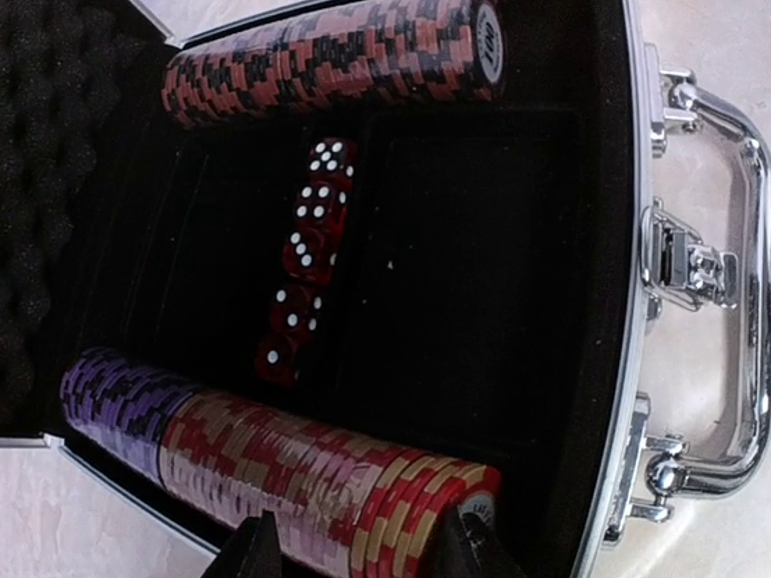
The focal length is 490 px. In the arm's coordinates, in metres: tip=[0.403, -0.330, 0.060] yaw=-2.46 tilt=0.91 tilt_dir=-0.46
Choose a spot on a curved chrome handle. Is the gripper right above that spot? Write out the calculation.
Curved chrome handle: pixel (675, 472)
Going straight down, the gripper lands at: (369, 533)
Gap right in the picture ~ 0.066 m
Gap up in the picture ~ 0.007 m
Picture right, in the arm's axes = (cos(yaw), sin(yaw)) = (cos(-2.46), sin(-2.46)) = (-0.777, -0.630)
Picture up, in the arm's axes = (-sin(yaw), cos(yaw)) = (0.630, -0.777)
Move = gap right * picture right + gap up * picture up = 0.066 * (-0.777, -0.630) + 0.007 * (0.630, -0.777) = (-0.047, -0.047) m
New position = tip + move = (0.403, -0.330) + (-0.047, -0.047) = (0.356, -0.377) m
Distance to move = sqrt((-0.047)**2 + (-0.047)**2) = 0.066 m
Lined up (within 0.02 m)? 0.066 >= 0.02, so no
